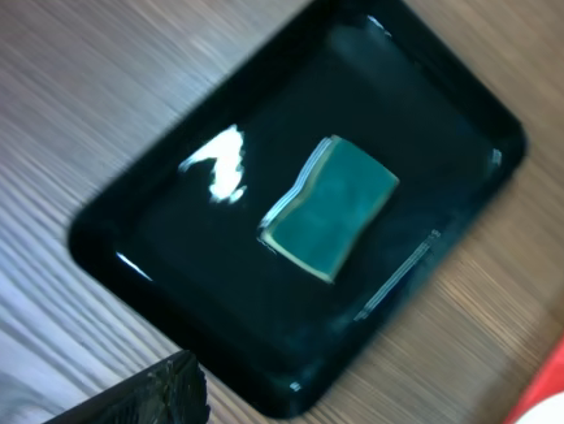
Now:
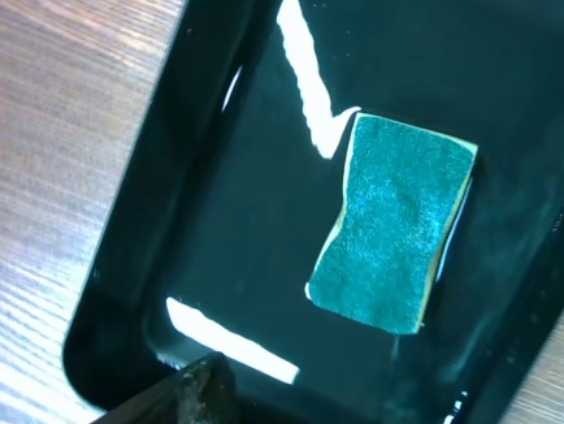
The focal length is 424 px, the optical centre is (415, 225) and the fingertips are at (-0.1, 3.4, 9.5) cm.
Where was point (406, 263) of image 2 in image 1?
[337, 231]
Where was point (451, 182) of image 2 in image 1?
[378, 193]
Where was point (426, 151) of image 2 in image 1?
[371, 170]
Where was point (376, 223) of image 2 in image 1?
[327, 202]
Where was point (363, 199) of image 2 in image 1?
[324, 186]
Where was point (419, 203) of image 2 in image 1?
[357, 198]
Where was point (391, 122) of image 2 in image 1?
[356, 147]
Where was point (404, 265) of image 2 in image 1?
[336, 233]
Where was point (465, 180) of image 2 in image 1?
[386, 195]
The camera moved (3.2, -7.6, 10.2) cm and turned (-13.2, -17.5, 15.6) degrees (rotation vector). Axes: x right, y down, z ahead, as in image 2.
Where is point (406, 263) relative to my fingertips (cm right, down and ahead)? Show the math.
Same point in image 1: (337, 231)
Lens distortion: small
Without the rotation = (337, 231) rotated by (13.2, 17.5, -15.6) degrees = (457, 136)
Parallax in y = 136 - 263 = -127 px
Pixels from centre = 136 - 225 = -89 px
Depth = (focal length * move down - pixels from centre * move ahead) / parallax = (424 * (-7.6) - (-89) * 10.2) / (-127) = (-3222.4 - (-907.8)) / (-127) = -2314.6 / (-127) = 18.2 cm
Right of the camera = (x - centre x) * depth / focal length = (406 - 415) * 18.2 / 424 = -0.4 cm
Down from the camera = (y - centre y) * depth / focal length = (263 - 225) * 18.2 / 424 = 1.6 cm
Offset = (right, down, depth) - fingertips = (-0.4, 1.6, 18.2) - (-0.1, 3.4, 9.5) = (-0.3, -1.8, 8.7) cm
Between the fingers? no
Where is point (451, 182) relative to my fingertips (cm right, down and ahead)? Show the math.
Same point in image 1: (378, 193)
Lens distortion: small
Without the rotation = (378, 193) rotated by (13.2, 17.5, -15.6) degrees = (487, 84)
Parallax in y = 84 - 182 = -98 px
Pixels from centre = 84 - 225 = -141 px
Depth = (focal length * move down - pixels from centre * move ahead) / parallax = (424 * (-7.6) - (-141) * 10.2) / (-98) = (-3222.4 - (-1438.2)) / (-98) = -1784.2 / (-98) = 18.2 cm
Right of the camera = (x - centre x) * depth / focal length = (451 - 415) * 18.2 / 424 = 1.5 cm
Down from the camera = (y - centre y) * depth / focal length = (182 - 225) * 18.2 / 424 = -1.8 cm
Offset = (right, down, depth) - fingertips = (1.5, -1.8, 18.2) - (-0.1, 3.4, 9.5) = (1.6, -5.2, 8.7) cm
Between the fingers? no
